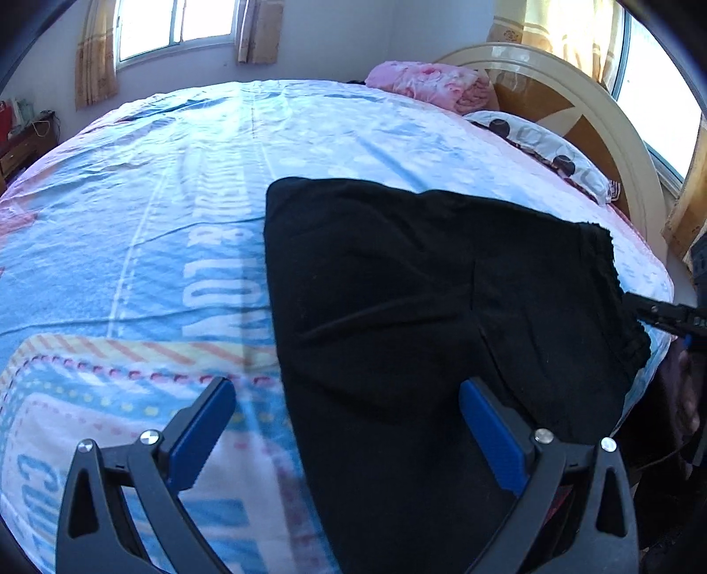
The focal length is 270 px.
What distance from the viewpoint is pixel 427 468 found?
91 mm

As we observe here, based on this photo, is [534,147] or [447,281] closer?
[447,281]

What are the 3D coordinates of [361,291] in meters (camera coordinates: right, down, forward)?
(0.007, -0.005, 0.131)

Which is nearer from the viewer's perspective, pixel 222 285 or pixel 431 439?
pixel 431 439

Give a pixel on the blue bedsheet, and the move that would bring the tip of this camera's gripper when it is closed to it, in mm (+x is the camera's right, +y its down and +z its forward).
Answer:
[132, 265], offset (-145, -59, 10)

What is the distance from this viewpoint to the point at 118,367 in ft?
0.326

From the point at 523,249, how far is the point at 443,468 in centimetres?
16.8

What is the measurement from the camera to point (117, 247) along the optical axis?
0.485 feet

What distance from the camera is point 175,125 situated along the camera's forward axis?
339 mm

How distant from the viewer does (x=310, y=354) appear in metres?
0.115

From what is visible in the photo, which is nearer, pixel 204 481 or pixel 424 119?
pixel 204 481

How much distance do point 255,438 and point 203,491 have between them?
0.114ft

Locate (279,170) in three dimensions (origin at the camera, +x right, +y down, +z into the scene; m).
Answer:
(-0.067, -0.134, 0.247)

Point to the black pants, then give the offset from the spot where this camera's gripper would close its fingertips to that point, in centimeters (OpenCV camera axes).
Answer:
(419, 309), offset (3.6, -3.1, -0.1)

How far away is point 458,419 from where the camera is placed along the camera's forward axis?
10.3 centimetres

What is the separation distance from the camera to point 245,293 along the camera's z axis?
0.142m

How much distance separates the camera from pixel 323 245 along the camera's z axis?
5.65 inches

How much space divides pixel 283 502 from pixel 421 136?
0.538m

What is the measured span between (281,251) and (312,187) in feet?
0.172
